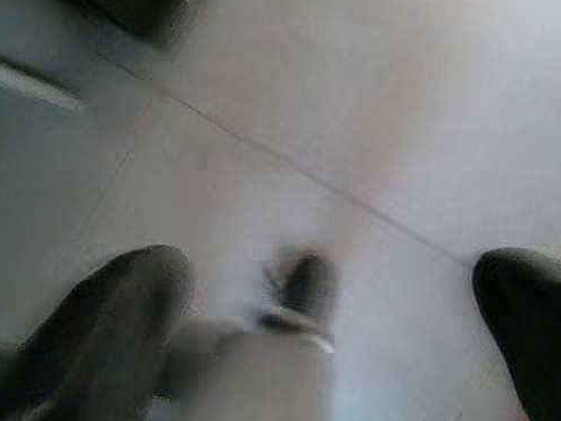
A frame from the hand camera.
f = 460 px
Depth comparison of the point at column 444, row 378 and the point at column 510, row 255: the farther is the point at column 444, row 378.
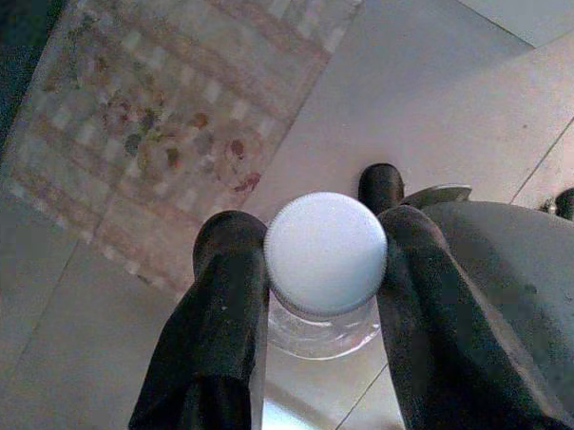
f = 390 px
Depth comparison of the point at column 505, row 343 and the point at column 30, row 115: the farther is the point at column 30, row 115.
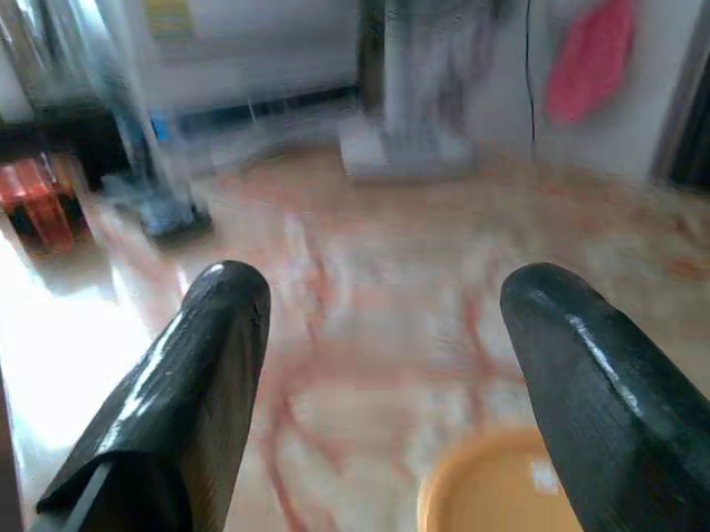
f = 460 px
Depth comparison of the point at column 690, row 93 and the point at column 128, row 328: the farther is the point at column 690, row 93.
